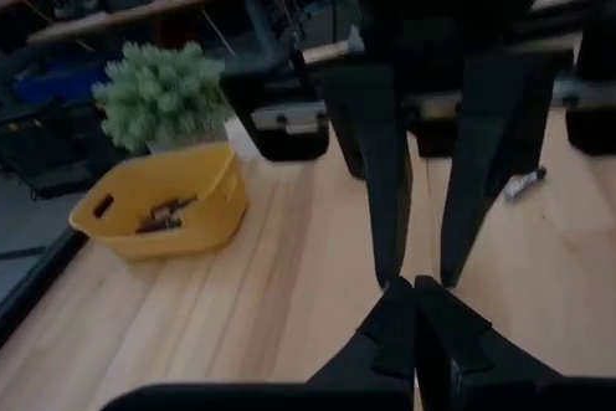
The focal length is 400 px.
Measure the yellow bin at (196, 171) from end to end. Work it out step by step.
Actual size ≈ 16.2 cm
Endpoints: (72, 225), (243, 189)
Size in the image = √((243 - 72)² + (225 - 189)²) = 175 px
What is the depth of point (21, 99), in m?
2.65
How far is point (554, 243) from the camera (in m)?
0.29
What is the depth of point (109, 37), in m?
2.77
